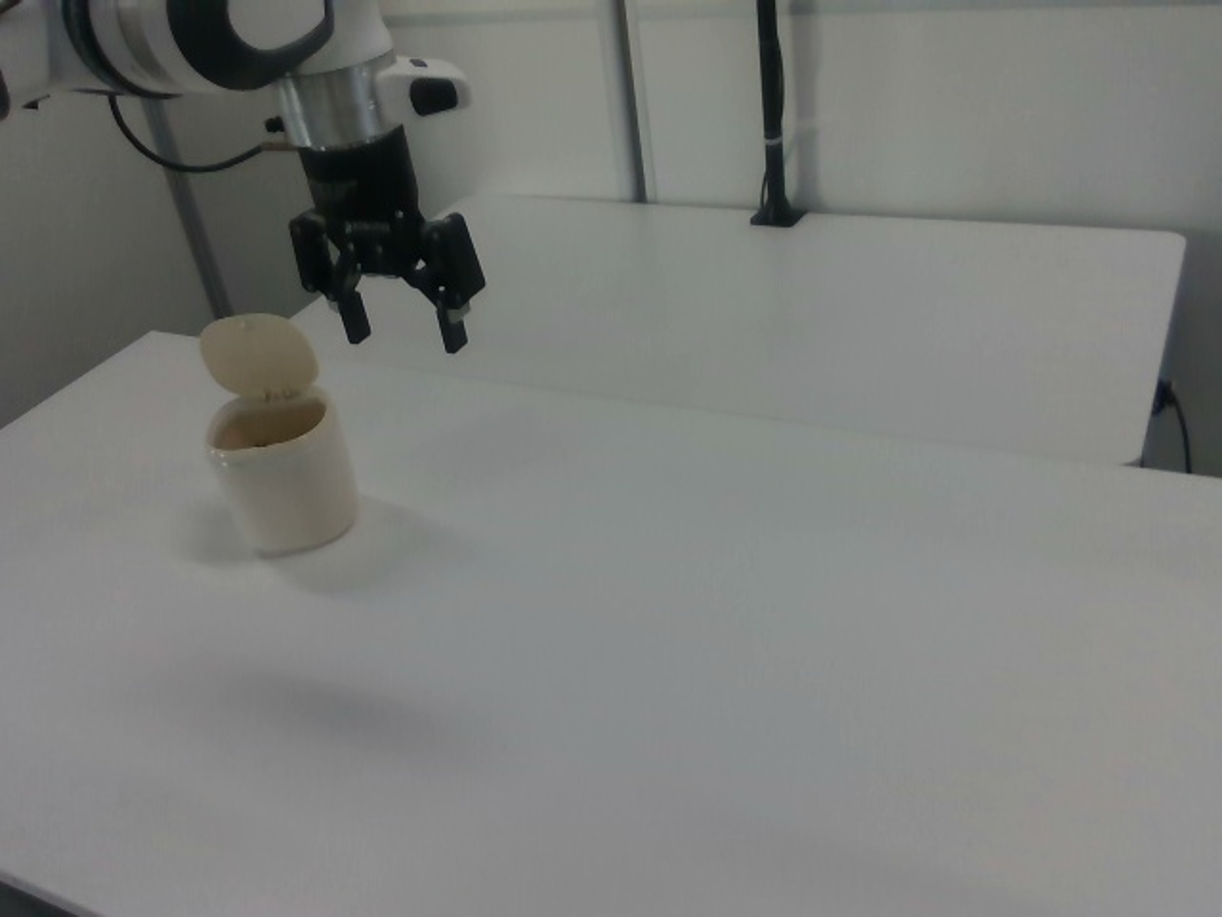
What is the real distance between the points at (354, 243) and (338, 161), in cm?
7.3
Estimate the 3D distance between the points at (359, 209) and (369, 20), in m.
0.12
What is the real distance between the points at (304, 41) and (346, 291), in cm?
23.1
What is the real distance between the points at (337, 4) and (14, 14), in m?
0.19
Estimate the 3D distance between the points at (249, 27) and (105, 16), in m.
0.09
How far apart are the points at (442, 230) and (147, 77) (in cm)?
20.8
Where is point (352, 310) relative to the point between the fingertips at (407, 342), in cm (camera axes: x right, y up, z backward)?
-4.3, 2.5, -0.2
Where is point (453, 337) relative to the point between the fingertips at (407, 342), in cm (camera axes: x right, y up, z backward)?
4.0, 0.1, 3.4
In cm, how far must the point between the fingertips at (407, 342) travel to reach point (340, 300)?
6.0
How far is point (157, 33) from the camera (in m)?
0.66
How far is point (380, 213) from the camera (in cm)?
80.6
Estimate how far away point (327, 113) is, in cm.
76.0
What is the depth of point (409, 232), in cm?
82.3
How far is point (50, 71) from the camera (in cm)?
70.2
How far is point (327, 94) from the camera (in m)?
0.75
